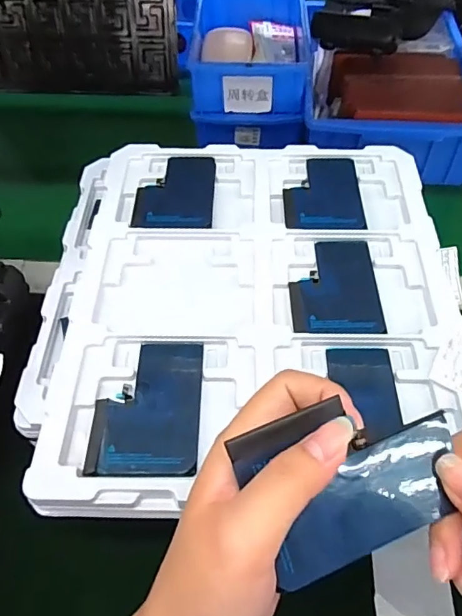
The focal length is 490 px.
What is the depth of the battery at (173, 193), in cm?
44.1
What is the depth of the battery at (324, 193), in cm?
44.0
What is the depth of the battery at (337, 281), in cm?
38.1
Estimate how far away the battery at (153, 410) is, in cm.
32.4
